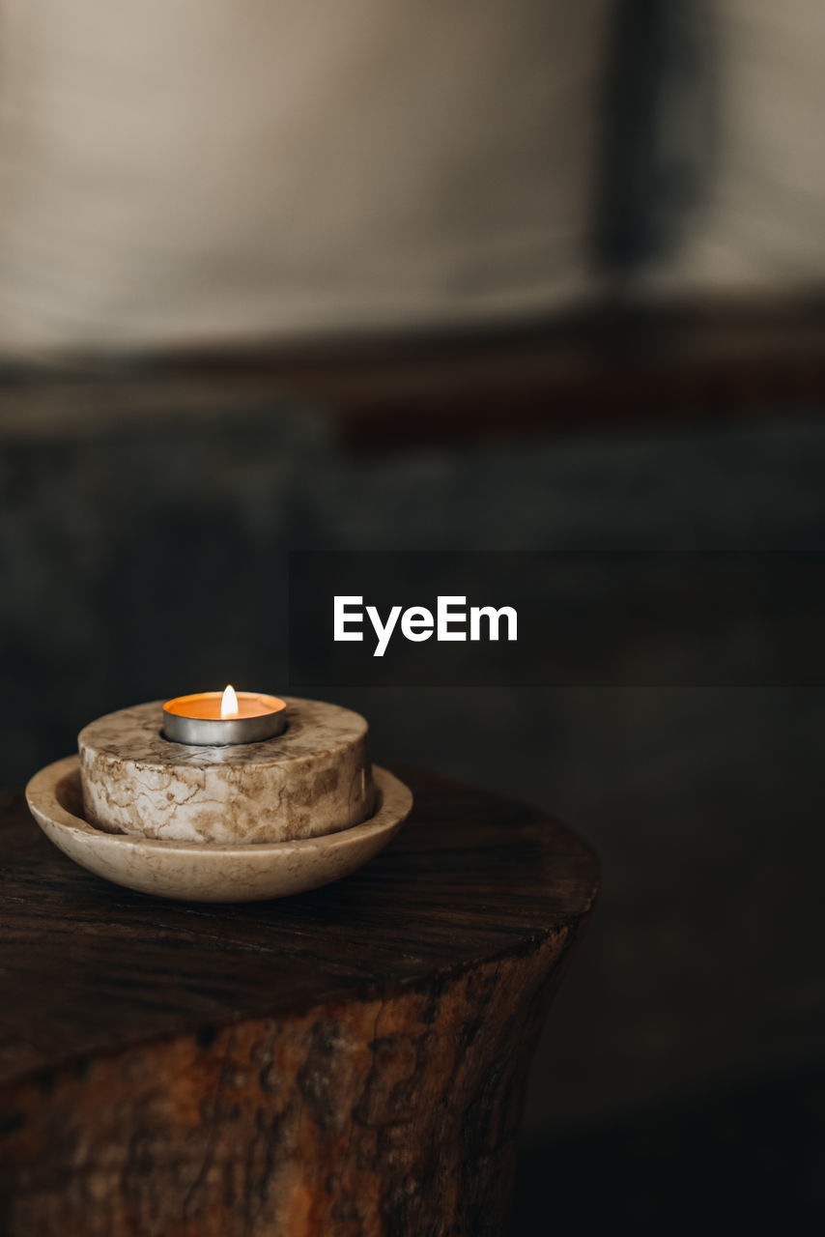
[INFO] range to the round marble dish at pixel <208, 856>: 488 millimeters
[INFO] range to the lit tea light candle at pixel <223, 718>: 526 millimeters
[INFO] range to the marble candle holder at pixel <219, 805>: 497 millimeters
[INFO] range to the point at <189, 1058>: 456 millimeters
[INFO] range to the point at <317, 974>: 479 millimeters
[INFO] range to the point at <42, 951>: 490 millimeters
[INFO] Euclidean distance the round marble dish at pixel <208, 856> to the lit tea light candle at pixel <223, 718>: 54 millimeters
